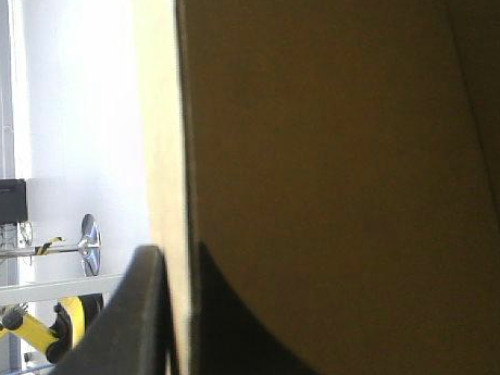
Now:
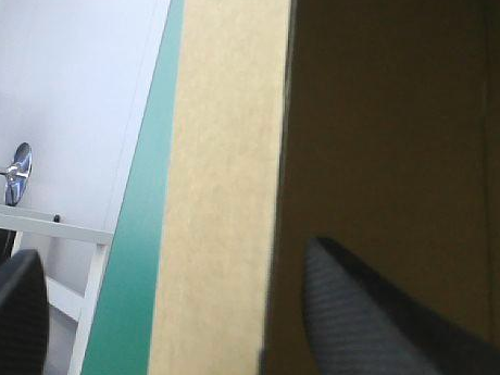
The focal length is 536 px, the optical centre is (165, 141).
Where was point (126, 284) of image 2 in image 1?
hidden
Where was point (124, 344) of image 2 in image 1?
hidden
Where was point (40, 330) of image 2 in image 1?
on the gripper
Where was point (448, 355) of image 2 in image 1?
on the gripper
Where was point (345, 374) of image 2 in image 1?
on the gripper
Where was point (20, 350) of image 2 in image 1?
on the gripper
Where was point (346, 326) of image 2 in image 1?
on the gripper
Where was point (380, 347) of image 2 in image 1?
on the gripper
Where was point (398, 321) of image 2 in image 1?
on the gripper
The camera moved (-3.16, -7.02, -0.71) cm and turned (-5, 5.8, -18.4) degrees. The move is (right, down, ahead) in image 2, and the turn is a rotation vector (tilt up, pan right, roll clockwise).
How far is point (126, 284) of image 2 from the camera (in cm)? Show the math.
In image 1: hidden, so can't triangulate
Depth ~ 52.8 cm
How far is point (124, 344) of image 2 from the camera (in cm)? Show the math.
In image 1: hidden, so can't triangulate
Depth ~ 50.5 cm
